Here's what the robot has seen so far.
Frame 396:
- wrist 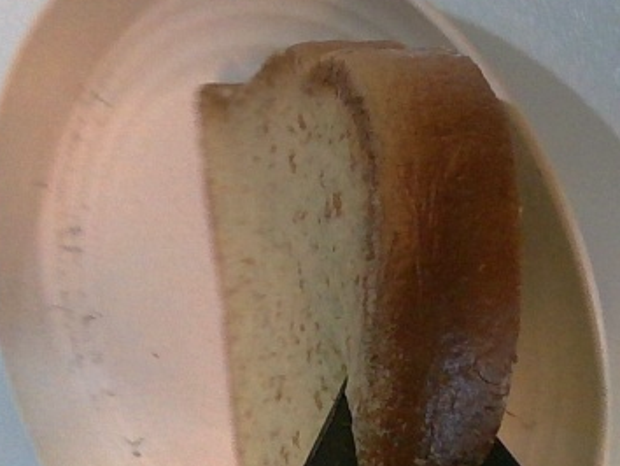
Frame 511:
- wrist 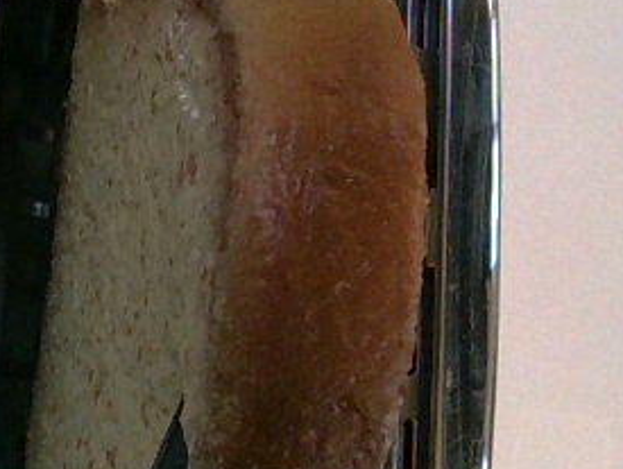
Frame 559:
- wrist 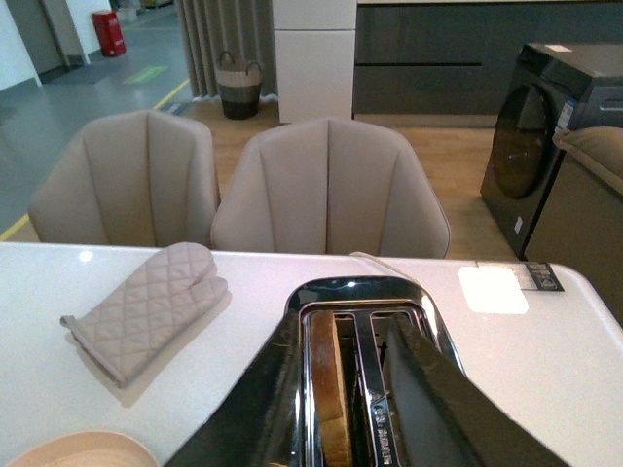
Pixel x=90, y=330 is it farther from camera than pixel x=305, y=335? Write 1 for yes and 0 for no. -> 1
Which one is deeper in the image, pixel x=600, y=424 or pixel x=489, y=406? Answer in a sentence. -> I'd go with pixel x=600, y=424.
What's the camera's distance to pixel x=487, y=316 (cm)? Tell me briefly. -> 62.2 cm or so.
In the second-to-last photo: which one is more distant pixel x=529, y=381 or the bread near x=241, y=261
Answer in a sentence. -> Pixel x=529, y=381 is further away.
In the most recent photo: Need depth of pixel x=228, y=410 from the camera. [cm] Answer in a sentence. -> That's 6.6 cm.
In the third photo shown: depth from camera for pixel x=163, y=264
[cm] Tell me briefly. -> About 67.9 cm from the camera.
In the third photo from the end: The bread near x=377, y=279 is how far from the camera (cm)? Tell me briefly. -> About 7.3 cm from the camera.
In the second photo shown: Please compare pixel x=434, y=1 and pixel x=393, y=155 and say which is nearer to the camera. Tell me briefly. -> Going with pixel x=393, y=155.
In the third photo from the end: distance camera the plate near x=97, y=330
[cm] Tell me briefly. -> 26.6 cm.
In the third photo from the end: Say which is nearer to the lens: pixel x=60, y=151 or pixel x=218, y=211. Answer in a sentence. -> Pixel x=218, y=211 is closest.
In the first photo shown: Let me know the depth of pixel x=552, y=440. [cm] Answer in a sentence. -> Its depth is about 16.0 cm.
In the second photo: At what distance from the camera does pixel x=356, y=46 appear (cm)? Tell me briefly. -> 8.0 cm, roughly.
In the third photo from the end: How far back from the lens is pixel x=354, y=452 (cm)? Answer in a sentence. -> I'd estimate 7.8 cm.
